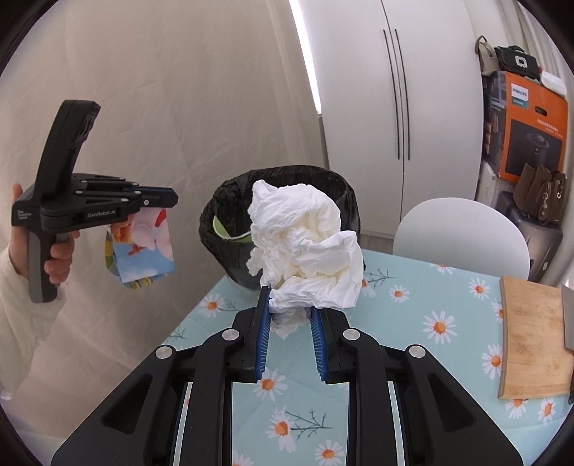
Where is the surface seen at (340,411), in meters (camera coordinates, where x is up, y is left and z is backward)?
(-0.234, -0.073, -0.223)

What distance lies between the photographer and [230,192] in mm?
407

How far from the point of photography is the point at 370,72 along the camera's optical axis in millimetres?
896

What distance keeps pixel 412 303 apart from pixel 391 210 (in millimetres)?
1188

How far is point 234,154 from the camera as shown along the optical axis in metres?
0.714

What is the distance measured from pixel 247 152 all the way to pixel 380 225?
112.1 centimetres

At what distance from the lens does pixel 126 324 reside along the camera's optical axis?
0.450 m

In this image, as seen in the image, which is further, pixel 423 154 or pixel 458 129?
pixel 423 154

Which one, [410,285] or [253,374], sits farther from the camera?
[410,285]

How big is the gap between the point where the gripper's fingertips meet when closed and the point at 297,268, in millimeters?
32

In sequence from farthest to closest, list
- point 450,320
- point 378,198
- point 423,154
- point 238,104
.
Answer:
1. point 378,198
2. point 423,154
3. point 238,104
4. point 450,320

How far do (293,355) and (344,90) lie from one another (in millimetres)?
1316

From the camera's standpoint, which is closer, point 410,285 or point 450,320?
point 450,320

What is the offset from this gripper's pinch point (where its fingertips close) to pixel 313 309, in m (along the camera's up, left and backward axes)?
(0.003, -0.012, 0.029)

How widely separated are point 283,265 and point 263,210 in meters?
0.032

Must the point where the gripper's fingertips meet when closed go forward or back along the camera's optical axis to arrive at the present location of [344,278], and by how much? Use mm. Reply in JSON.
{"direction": "back", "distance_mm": 36}

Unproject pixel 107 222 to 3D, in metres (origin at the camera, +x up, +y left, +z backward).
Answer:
(0.013, 0.148, -0.138)

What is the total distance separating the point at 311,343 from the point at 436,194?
50.05 inches

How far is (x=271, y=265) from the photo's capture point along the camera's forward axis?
0.112 meters

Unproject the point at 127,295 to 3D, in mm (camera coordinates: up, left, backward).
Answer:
(-150, 417, -456)

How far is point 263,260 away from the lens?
0.382 ft

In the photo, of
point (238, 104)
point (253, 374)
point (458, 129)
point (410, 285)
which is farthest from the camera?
point (458, 129)

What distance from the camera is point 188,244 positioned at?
627mm

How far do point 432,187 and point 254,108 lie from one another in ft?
3.606

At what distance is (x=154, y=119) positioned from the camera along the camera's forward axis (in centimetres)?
43.6

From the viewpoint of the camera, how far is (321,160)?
1360 mm

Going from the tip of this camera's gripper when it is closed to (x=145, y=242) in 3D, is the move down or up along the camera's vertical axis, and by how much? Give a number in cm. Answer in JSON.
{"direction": "up", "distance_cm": 3.2}
